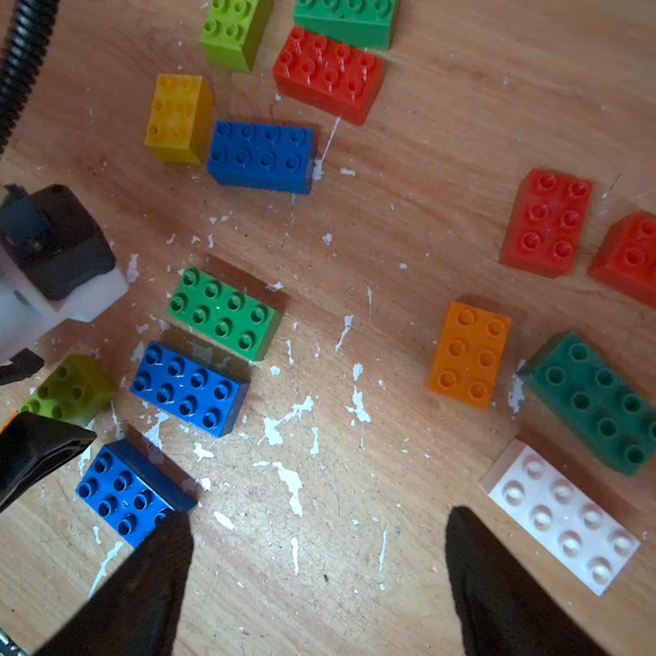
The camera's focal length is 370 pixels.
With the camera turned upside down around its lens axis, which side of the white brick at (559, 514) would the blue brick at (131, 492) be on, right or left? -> right
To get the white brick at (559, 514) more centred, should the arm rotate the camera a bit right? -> yes
